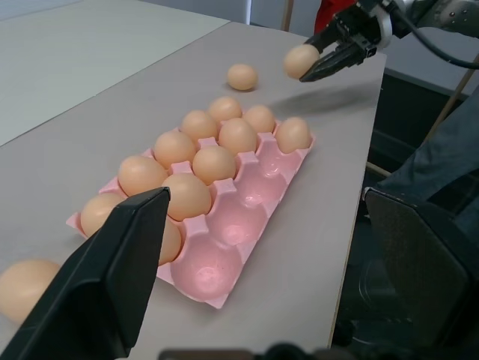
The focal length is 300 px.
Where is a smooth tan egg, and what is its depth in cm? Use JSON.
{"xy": [293, 134], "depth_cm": 30.8}
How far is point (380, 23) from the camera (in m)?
0.33
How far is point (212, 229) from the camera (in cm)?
23.1
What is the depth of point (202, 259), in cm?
21.6
